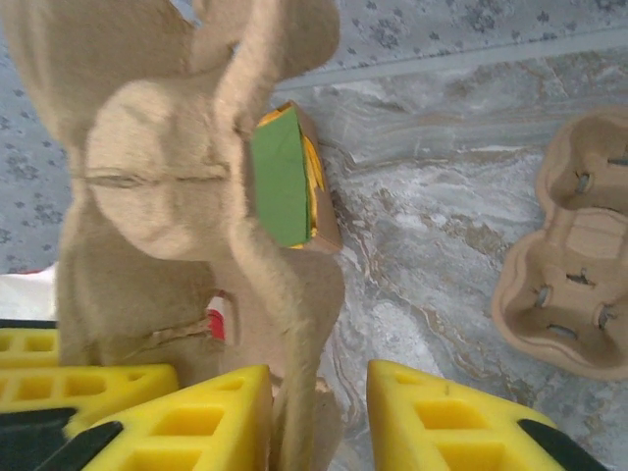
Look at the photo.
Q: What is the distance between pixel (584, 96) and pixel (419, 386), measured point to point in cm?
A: ~41.6 centimeters
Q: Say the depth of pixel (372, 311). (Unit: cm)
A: ~41.6 centimeters
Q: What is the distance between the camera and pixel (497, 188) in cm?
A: ~38.7 centimeters
